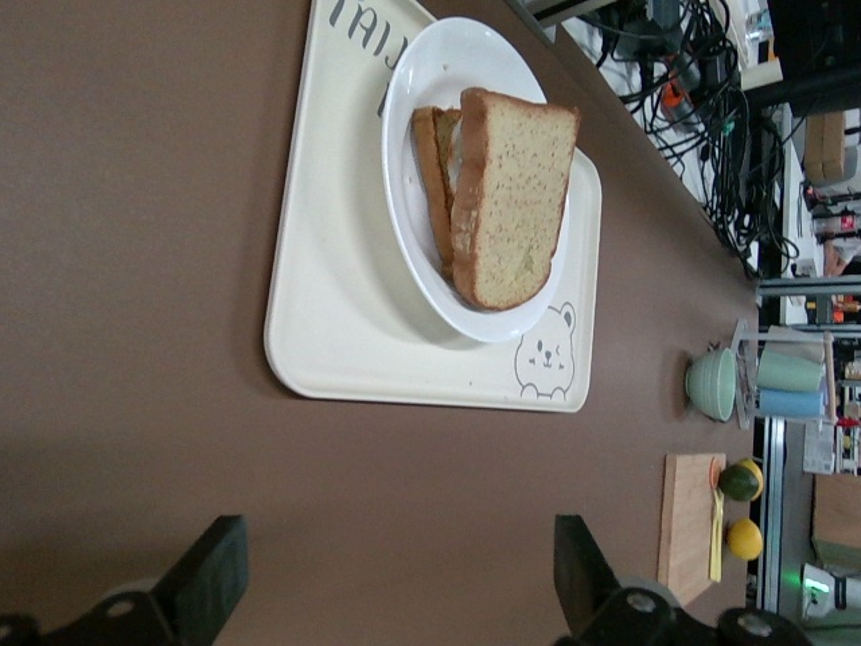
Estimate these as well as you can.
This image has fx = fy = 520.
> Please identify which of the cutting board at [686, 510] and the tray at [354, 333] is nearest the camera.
the tray
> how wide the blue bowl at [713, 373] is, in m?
roughly 0.084 m
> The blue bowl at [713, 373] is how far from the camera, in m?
roughly 0.830 m
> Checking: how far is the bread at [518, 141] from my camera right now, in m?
roughly 0.346 m
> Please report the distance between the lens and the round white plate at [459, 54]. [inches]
roughly 14.3 in
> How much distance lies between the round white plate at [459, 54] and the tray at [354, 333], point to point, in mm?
roughly 211 mm
